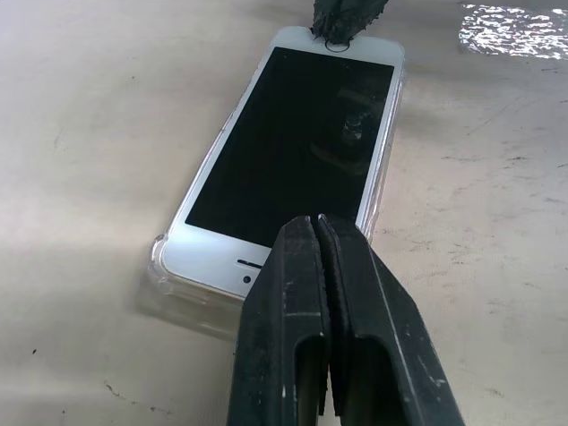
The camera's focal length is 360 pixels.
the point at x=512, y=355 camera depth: 9 centimetres.
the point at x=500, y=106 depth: 14 centimetres.
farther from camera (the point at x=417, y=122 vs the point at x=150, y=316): The point at x=417, y=122.
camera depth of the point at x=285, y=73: 15 centimetres.
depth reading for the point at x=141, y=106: 15 centimetres.
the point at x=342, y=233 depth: 8 centimetres.
